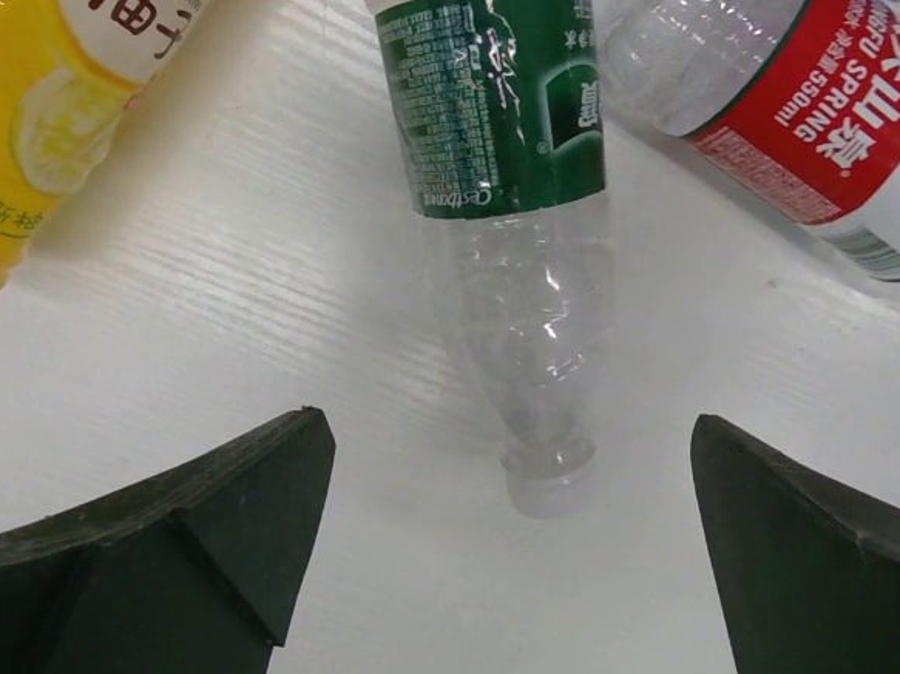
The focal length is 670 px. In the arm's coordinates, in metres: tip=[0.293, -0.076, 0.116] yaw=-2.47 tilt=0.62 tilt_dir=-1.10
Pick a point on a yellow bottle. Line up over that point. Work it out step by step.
Yellow bottle: pixel (13, 57)
Going straight down, the gripper lands at: (480, 315)
Offset right in the picture ≈ -0.110 m
Offset up in the picture ≈ 0.080 m
Picture right, in the arm's axes = (cos(yaw), sin(yaw)) = (cos(-2.47), sin(-2.47)) = (-0.783, -0.622)
Picture up, in the arm's axes = (-sin(yaw), cos(yaw)) = (0.622, -0.783)
Move = offset right * picture right + offset up * picture up = -0.110 * (-0.783, -0.622) + 0.080 * (0.622, -0.783) = (0.136, 0.006) m
Goal = tip + move = (0.293, -0.076) + (0.136, 0.006) = (0.429, -0.070) m
Distance to move = sqrt(0.136^2 + 0.006^2) = 0.136 m
Lined up before moving (within 0.02 m)? 0.136 >= 0.02, so no
